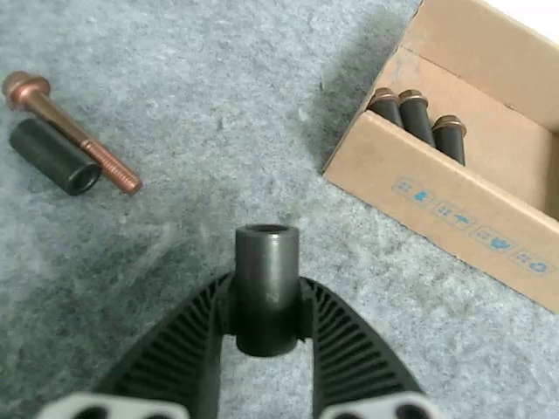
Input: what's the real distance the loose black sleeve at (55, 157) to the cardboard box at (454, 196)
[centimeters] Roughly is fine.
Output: 17 centimeters
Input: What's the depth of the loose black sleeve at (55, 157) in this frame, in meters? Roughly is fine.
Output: 0.16 meters
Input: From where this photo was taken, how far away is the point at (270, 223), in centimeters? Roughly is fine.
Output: 19 centimeters
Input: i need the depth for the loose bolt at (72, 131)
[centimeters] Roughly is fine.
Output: 17 centimeters
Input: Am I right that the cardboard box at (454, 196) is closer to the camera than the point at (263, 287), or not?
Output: No
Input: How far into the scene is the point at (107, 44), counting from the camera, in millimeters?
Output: 214 millimeters
